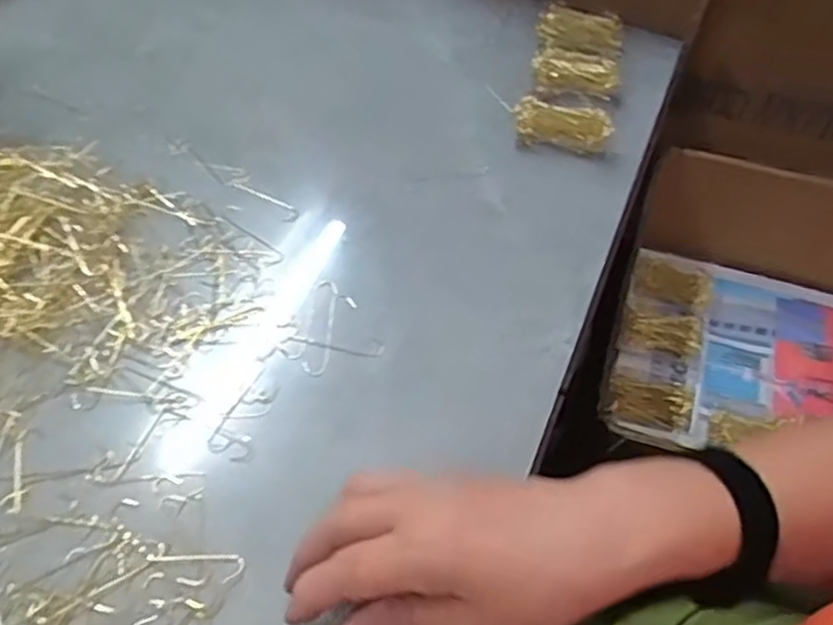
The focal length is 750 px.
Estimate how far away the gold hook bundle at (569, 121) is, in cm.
58.3
